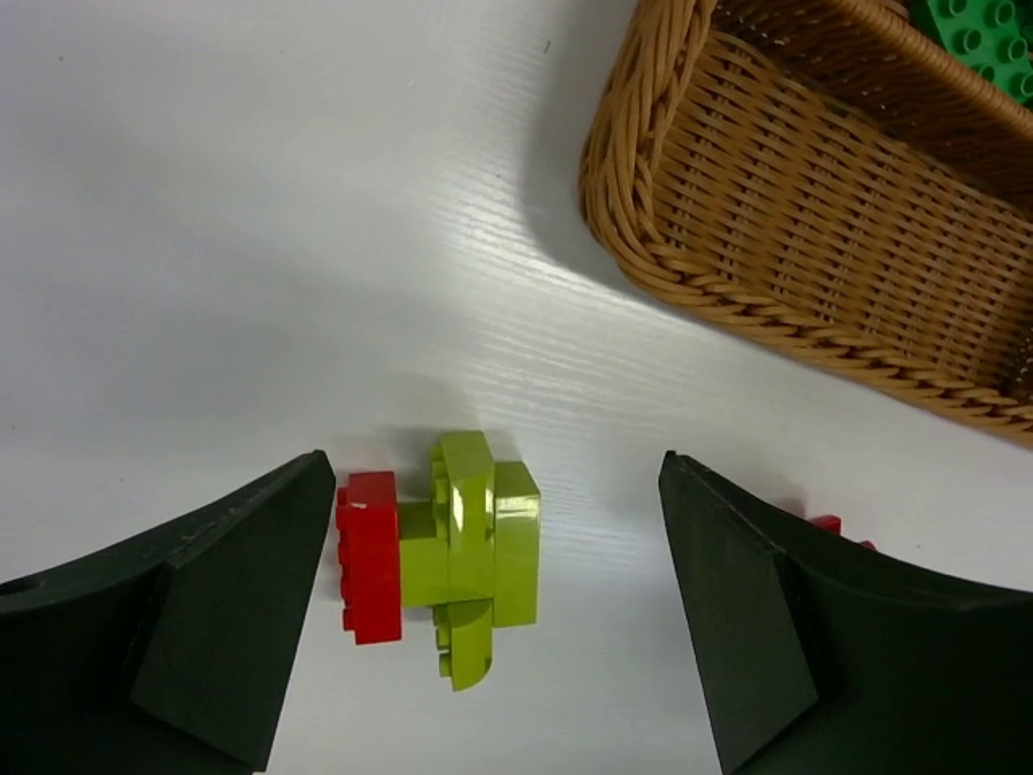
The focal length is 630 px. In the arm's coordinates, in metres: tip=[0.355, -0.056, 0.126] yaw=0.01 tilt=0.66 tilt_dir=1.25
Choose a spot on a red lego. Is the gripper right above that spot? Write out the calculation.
Red lego: pixel (367, 504)
Where the gripper would land: (434, 363)
Offset right in the picture ≈ -0.031 m
Offset up in the picture ≈ -0.049 m
Picture right, in the arm's axes = (cos(yaw), sin(yaw)) = (cos(0.01), sin(0.01)) = (1.000, 0.010)
Picture up, in the arm's axes = (-sin(yaw), cos(yaw)) = (-0.010, 1.000)
Move = offset right × picture right + offset up × picture up = -0.031 × (1.000, 0.010) + (-0.049) × (-0.010, 1.000) = (-0.031, -0.049) m
New position = tip + move = (0.355, -0.056) + (-0.031, -0.049) = (0.324, -0.105) m
Length of the move = √((-0.031)² + (-0.049)²) = 0.058 m
Lined up (within 0.02 m)? 0.058 ≥ 0.02, so no
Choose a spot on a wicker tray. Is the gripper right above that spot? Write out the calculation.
Wicker tray: pixel (801, 176)
Where the gripper would land: (434, 363)
Offset right in the picture ≈ 0.157 m
Offset up in the picture ≈ 0.073 m
Picture right, in the arm's axes = (cos(yaw), sin(yaw)) = (cos(0.01), sin(0.01)) = (1.000, 0.010)
Picture up, in the arm's axes = (-sin(yaw), cos(yaw)) = (-0.010, 1.000)
Move = offset right × picture right + offset up × picture up = 0.157 × (1.000, 0.010) + 0.073 × (-0.010, 1.000) = (0.156, 0.075) m
New position = tip + move = (0.355, -0.056) + (0.156, 0.075) = (0.511, 0.019) m
Length of the move = √(0.156² + 0.075²) = 0.173 m
Lined up (within 0.02 m)? 0.173 ≥ 0.02, so no
